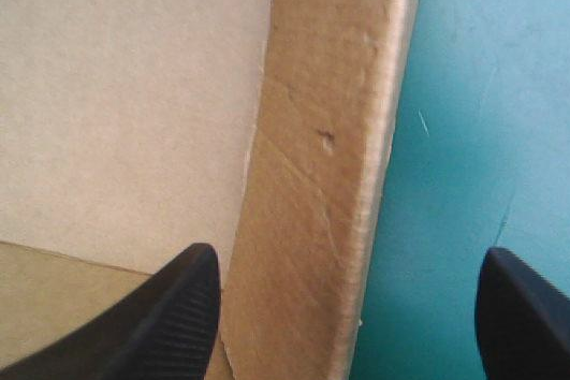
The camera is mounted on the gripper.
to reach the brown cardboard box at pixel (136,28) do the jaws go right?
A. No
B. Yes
A
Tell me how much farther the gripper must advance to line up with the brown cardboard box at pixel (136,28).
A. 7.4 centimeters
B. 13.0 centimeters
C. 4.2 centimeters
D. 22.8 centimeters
B
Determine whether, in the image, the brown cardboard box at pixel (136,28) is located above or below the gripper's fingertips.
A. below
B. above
B
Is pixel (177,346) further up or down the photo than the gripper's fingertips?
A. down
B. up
A
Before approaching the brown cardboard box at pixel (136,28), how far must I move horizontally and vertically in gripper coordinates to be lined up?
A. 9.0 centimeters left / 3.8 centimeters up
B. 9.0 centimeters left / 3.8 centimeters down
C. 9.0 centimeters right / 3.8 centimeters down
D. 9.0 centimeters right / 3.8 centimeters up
A
